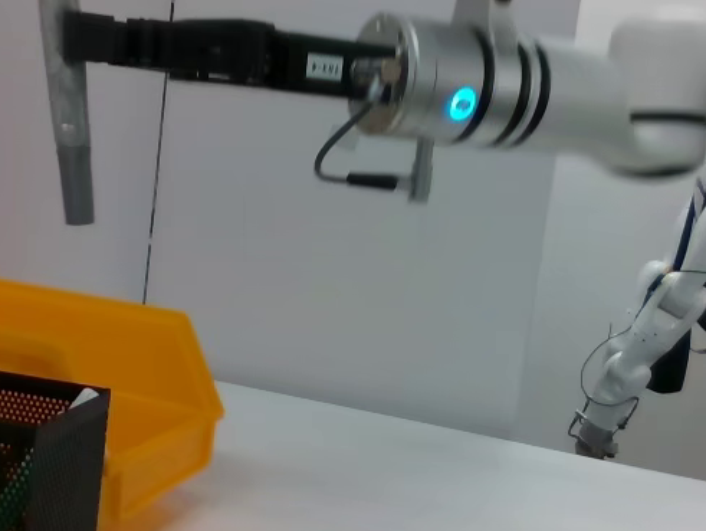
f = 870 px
distance camera to the trash can @ (68, 371) = 17.4 inches
spatial distance the surface at (273, 524) to the pen holder @ (25, 508) = 9.6 inches
distance between the trash can @ (68, 371) and the surface at (600, 449) = 74.6 inches
camera-to-pen holder @ (25, 508) distance = 13.3 inches
